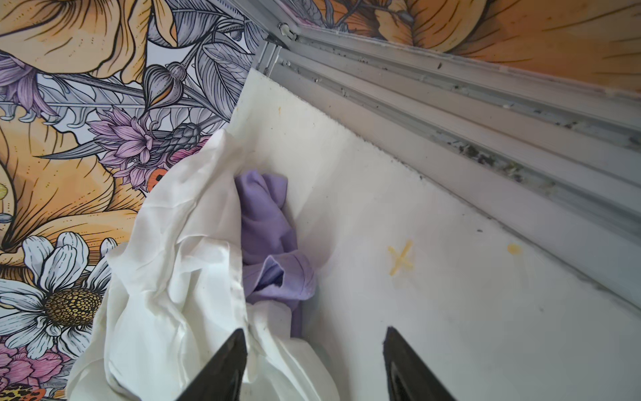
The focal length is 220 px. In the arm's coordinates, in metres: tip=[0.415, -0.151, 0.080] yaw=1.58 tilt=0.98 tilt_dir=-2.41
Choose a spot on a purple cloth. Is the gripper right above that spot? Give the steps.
Purple cloth: pixel (268, 263)
Going straight down, the gripper lands at: (386, 314)
Offset right in the picture ≈ -0.053 m
Offset up in the picture ≈ 0.028 m
Picture right, in the arm's axes = (cos(yaw), sin(yaw)) = (cos(1.58), sin(1.58)) = (-0.009, 1.000)
Picture up, in the arm's axes = (-sin(yaw), cos(yaw)) = (-1.000, -0.009)
Move = offset right * picture right + offset up * picture up = -0.053 * (-0.009, 1.000) + 0.028 * (-1.000, -0.009) = (-0.028, -0.053) m
Goal = tip + move = (0.415, -0.151) + (-0.028, -0.053) = (0.387, -0.204) m
Distance to move = sqrt((-0.028)^2 + (-0.053)^2) = 0.060 m
Lined up (within 0.02 m)? 0.060 >= 0.02, so no
